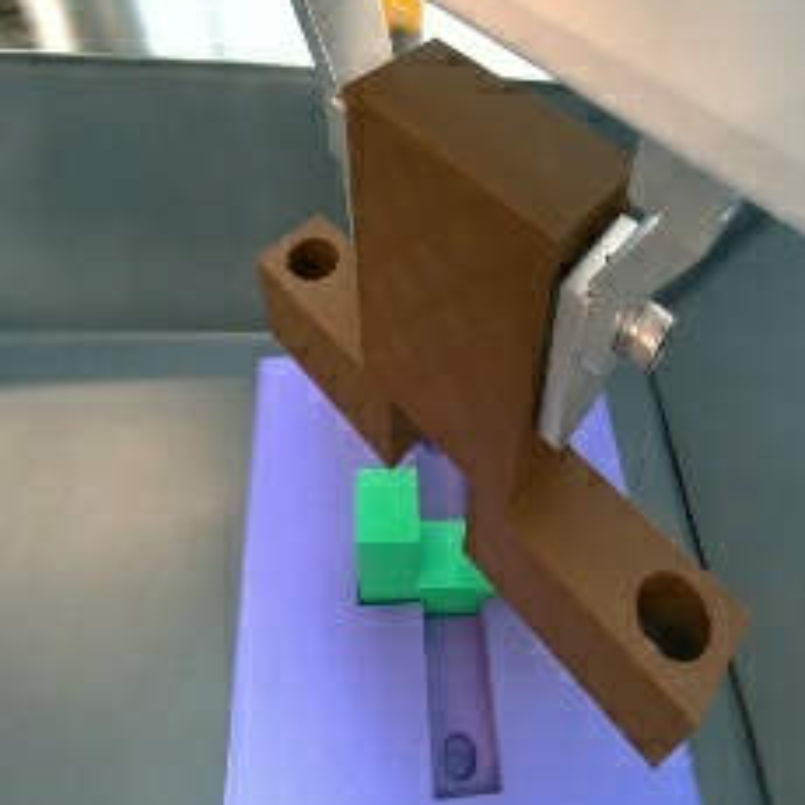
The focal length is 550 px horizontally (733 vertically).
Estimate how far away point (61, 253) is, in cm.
38.2
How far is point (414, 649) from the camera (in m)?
0.286
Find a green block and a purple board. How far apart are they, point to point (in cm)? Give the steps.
Green block: at (386, 502), depth ~ 26.3 cm
Purple board: at (330, 771), depth ~ 25.8 cm
Offset across the image ~ 9.9 cm
Depth offset = 26.3 - 25.8 = 0.5 cm
Straight-line distance = sqrt(offset across the image**2 + depth offset**2) = sqrt(9.9**2 + 0.5**2) = 9.9 cm
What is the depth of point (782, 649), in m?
0.329
